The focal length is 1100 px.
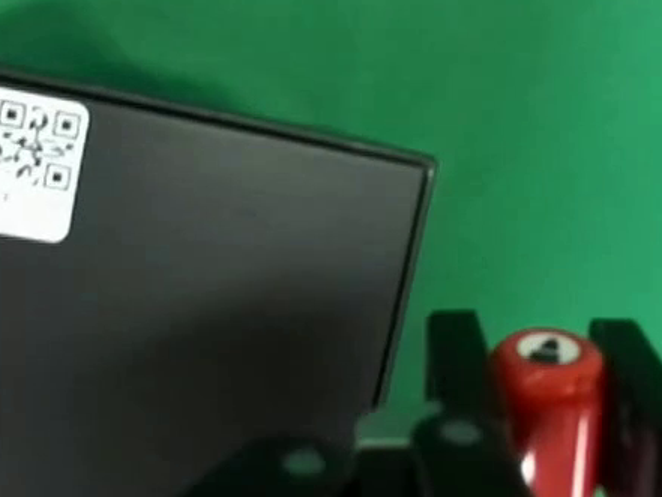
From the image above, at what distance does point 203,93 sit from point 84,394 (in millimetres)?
101

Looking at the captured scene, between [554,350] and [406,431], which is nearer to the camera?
[406,431]

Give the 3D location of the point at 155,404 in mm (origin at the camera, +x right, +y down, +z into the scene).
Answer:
(-34, 30, 214)

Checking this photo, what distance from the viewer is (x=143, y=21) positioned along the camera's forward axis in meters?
0.274

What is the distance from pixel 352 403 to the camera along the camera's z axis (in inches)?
8.91

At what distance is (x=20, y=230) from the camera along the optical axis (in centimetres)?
19.8

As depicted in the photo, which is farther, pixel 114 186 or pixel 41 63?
pixel 41 63

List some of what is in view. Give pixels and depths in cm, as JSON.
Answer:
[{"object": "box", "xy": [83, 317], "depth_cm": 20.6}, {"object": "marker", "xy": [559, 451], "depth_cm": 15.4}]

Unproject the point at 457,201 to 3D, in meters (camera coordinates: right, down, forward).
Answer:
(0.036, -0.013, 0.314)

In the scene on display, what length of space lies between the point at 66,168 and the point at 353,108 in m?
0.115

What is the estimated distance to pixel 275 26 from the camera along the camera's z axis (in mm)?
287

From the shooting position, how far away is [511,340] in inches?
6.34

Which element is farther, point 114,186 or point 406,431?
point 114,186

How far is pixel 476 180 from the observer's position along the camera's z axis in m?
0.315

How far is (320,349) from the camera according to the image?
8.76 inches

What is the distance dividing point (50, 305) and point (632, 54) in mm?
199

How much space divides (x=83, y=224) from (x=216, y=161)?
0.027m

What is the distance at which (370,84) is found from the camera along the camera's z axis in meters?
0.299
